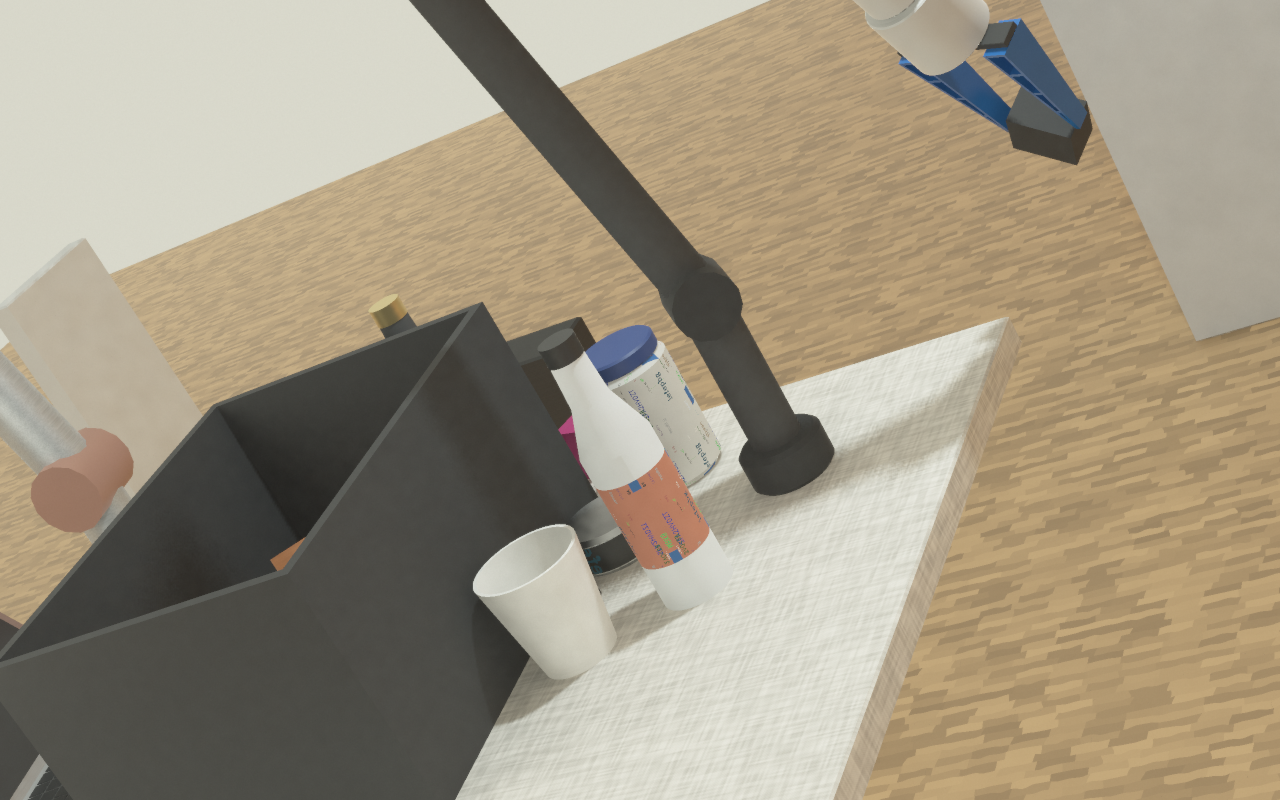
Query: Estimate the camera's range to point (497, 716). Answer in feet. Roughly is fine. Leave out the unit.
Result: 5
Query: Could you estimate how far point (487, 478) is from the camera in feet? Roughly is fine. Leave out the unit.
Result: 6
Query: If I'm looking through this camera, how far away is the cup at pixel (549, 603) in feet? Roughly is fine. Leave out the unit.
Result: 5
Query: what depth is the block at pixel (1046, 130) at
Answer in feet. Roughly is fine. Leave out the unit.
Result: 6
